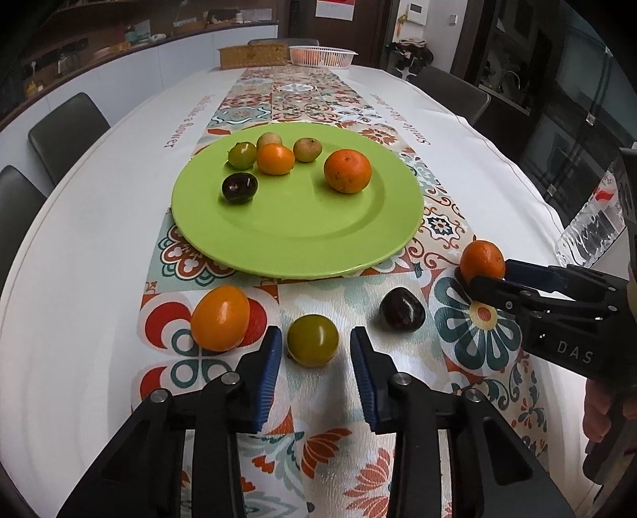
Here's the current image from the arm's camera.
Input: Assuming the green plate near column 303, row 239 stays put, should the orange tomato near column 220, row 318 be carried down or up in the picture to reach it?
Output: Up.
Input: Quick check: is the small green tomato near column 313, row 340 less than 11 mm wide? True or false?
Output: False.
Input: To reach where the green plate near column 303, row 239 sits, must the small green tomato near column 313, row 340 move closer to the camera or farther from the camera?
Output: Farther.
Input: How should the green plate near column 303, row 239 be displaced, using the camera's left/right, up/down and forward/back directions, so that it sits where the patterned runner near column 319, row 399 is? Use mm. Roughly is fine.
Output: Right: 10 mm, down: 90 mm, back: 49 mm.
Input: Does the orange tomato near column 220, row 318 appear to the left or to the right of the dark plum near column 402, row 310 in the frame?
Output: Left.
